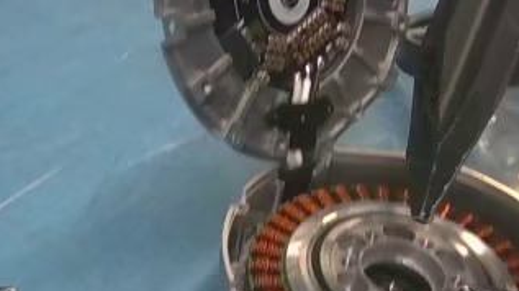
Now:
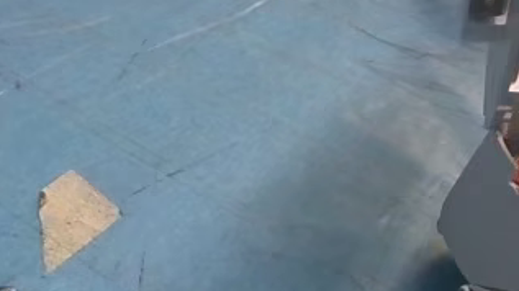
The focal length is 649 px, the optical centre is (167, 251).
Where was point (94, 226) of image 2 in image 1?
out of view
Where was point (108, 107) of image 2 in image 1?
[81, 239]
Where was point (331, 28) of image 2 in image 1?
hidden
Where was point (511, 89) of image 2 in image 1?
moved
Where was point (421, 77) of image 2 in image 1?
hidden
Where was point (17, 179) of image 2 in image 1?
out of view
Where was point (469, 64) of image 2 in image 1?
hidden
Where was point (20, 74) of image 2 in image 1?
out of view
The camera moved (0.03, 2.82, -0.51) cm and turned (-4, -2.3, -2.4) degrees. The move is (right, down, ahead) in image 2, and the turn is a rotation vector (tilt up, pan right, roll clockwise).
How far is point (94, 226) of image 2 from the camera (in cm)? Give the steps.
Match in image 1: out of view, so can't triangulate
Estimated depth ≈ 17.7 cm
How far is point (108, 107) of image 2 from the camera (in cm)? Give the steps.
Match in image 1: (81, 239)
Lens distortion: small
With the camera's turn undone = (81, 239) rotated by (4, 2.3, 2.4) degrees = (109, 191)
Parallax in y = 191 - 107 = 84 px
Pixels from centre = 191 - 251 = -60 px
Depth = (focal length * move down - pixels from centre * move ahead) / parallax = (649 * 2.82 - (-60) * (-0.51)) / 84 = (1830.18 - 30.6) / 84 = 1799.58 / 84 = 21.4 cm
